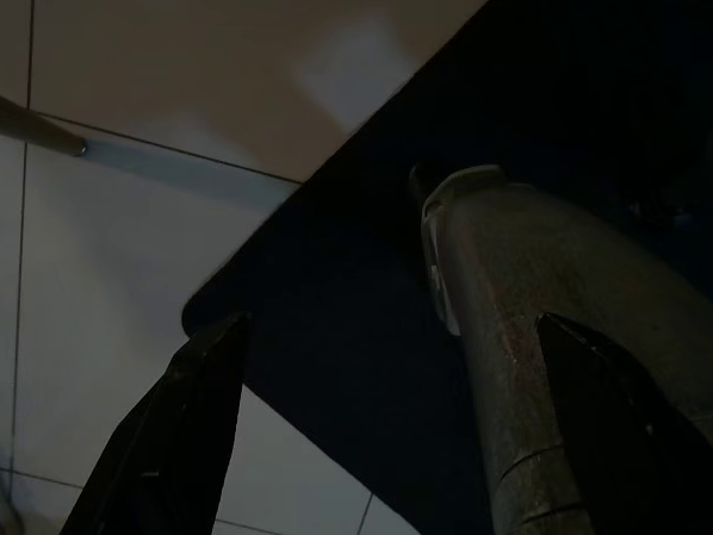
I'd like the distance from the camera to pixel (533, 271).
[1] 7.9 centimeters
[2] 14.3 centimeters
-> [2]
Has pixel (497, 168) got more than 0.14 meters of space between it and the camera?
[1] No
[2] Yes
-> [2]
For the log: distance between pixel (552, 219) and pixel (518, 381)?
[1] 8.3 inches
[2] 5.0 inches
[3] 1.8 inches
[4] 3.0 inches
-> [4]
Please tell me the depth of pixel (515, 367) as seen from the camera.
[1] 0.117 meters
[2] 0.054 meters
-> [1]
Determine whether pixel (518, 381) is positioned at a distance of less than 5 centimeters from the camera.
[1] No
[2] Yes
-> [1]
